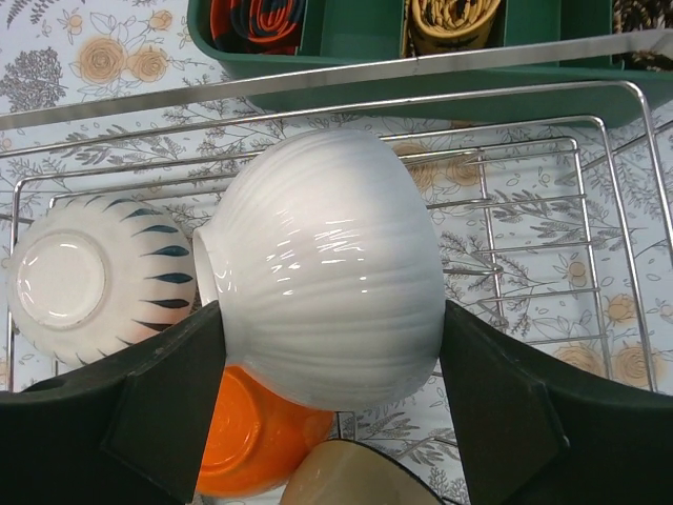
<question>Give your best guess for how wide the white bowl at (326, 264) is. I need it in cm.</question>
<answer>7.3 centimetres</answer>
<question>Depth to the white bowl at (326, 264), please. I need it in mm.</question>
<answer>124 millimetres</answer>
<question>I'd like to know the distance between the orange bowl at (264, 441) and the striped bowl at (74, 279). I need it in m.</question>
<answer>0.136 metres</answer>
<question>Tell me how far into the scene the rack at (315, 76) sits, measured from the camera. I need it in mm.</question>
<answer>198 millimetres</answer>
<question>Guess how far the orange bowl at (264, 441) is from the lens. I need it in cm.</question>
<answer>20.8 centimetres</answer>
